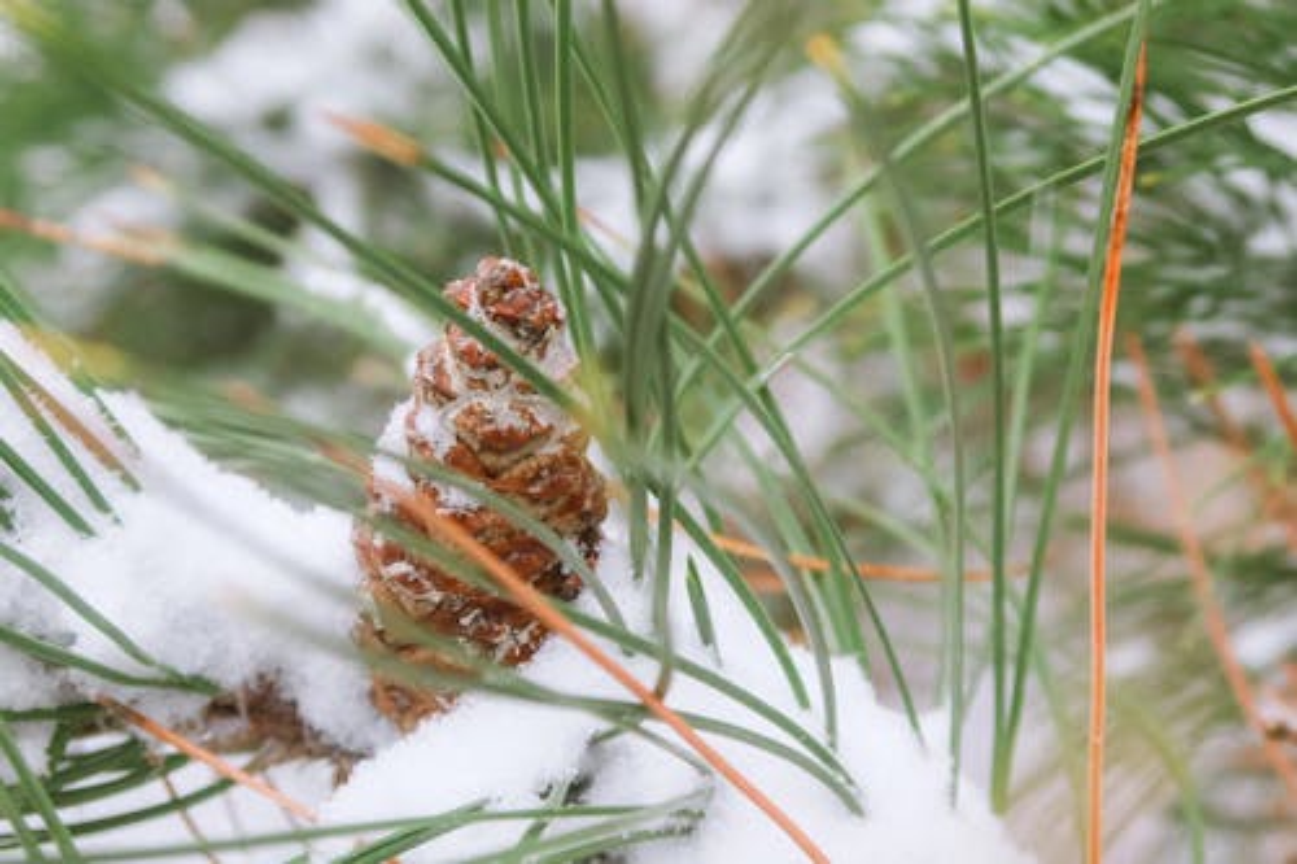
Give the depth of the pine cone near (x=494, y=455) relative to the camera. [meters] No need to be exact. 0.22 meters.
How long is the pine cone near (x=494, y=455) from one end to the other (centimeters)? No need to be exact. 5 centimeters.
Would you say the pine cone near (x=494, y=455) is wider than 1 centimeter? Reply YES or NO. YES.
